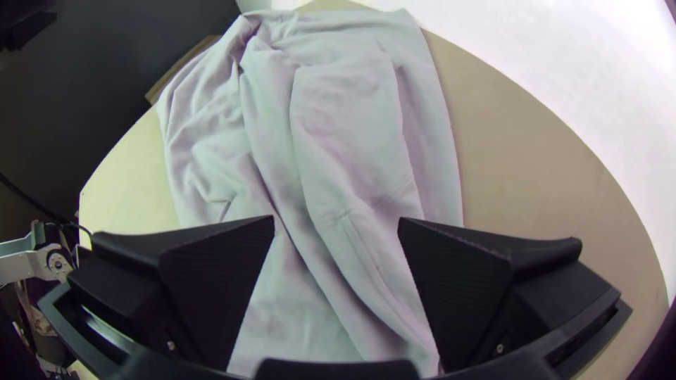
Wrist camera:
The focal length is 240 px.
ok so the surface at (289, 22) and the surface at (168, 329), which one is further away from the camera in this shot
It would be the surface at (289, 22).

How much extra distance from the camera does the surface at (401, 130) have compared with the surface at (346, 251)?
Approximately 5.3 cm.

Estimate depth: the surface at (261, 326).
Roughly 16.6 cm from the viewpoint.

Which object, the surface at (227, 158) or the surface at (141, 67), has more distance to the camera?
I'd go with the surface at (141, 67).

